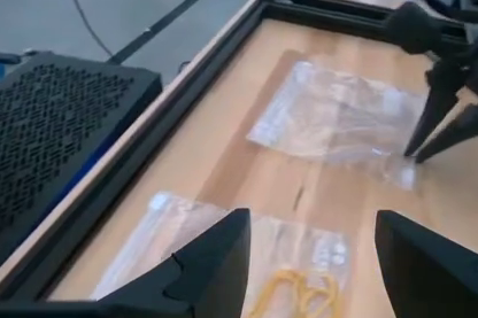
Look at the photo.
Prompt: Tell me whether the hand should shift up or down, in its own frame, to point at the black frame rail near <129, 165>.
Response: down

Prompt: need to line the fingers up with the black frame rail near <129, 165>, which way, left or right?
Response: left

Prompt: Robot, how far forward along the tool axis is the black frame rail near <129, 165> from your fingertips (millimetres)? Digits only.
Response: 182

